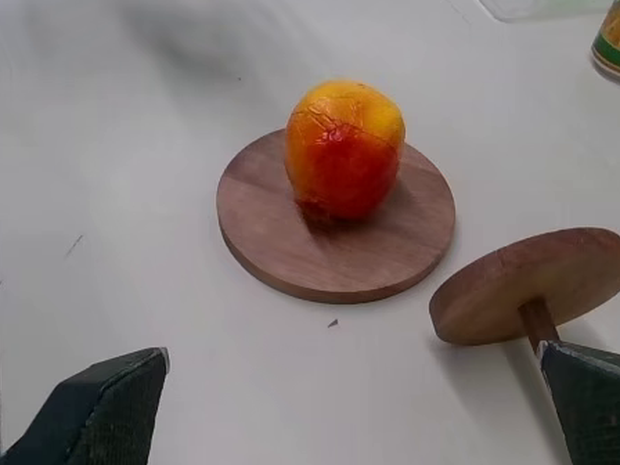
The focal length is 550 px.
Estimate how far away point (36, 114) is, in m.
0.379
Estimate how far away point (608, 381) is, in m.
0.083
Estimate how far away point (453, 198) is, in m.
0.336
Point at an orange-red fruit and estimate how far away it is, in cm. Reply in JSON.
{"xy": [345, 132], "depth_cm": 27.1}
